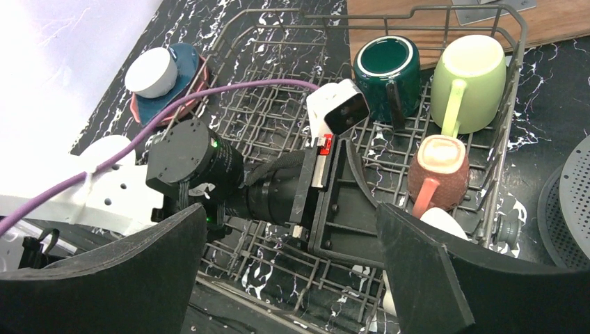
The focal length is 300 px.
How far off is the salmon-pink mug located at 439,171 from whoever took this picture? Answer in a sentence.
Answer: I'd say 11.7 inches.
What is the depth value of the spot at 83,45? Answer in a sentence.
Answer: It's 30.1 inches away.
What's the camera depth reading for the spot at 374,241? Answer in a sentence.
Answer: I'd estimate 9.0 inches.
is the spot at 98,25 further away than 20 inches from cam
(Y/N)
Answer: Y
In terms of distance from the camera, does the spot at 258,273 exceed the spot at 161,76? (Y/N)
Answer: N
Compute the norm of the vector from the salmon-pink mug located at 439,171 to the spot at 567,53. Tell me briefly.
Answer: Just about 11.4 inches.
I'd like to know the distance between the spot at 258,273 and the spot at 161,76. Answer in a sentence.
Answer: That's roughly 16.4 inches.
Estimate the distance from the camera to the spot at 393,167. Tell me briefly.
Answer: About 16.4 inches.
